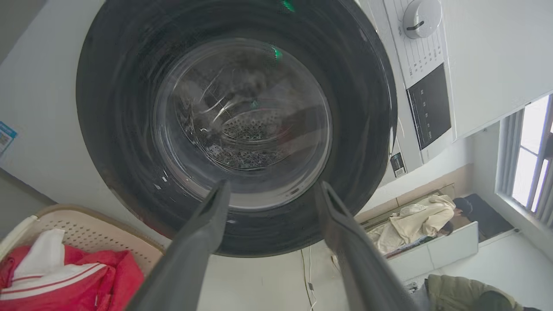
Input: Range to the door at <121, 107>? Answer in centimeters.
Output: 28.3 cm
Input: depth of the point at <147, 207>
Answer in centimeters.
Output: 34.7 cm
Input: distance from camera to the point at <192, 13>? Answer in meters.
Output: 0.241 m
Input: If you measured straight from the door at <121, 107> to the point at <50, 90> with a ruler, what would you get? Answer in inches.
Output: 3.8 in
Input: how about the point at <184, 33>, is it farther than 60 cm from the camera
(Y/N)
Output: N
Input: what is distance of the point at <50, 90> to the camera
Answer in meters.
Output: 0.269 m
